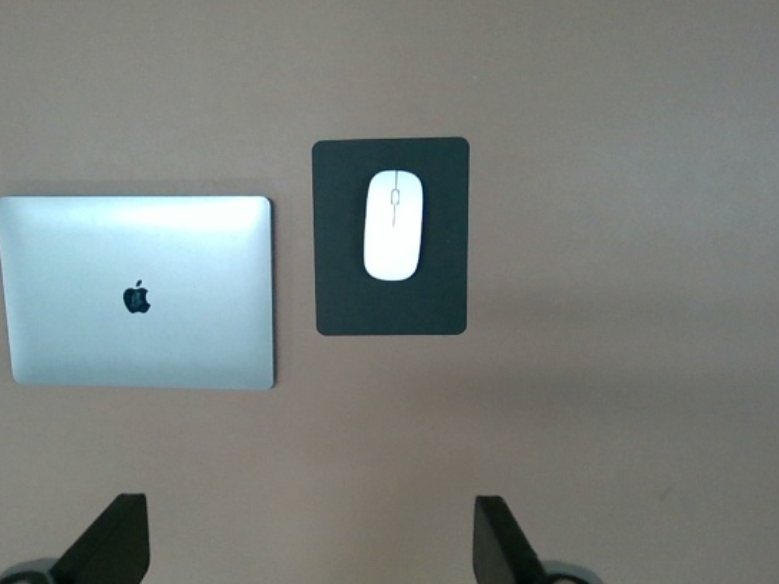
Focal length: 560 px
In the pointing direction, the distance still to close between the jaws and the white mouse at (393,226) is 42 cm.
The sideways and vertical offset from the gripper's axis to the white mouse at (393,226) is 6 cm to the right and 12 cm up.
